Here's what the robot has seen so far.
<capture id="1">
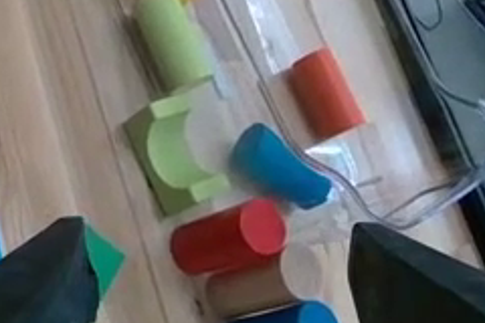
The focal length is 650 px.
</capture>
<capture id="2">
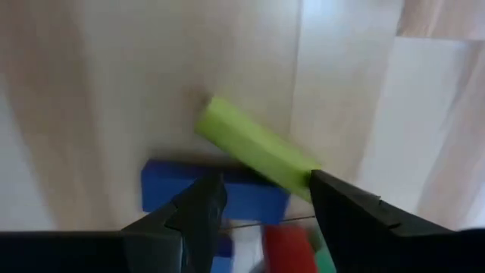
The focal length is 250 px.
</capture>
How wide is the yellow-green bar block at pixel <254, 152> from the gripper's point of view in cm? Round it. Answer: Approximately 2 centimeters.
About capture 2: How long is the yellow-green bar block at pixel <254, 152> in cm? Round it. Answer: Estimated 6 centimeters.
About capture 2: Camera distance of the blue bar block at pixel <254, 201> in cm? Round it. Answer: About 13 centimeters.
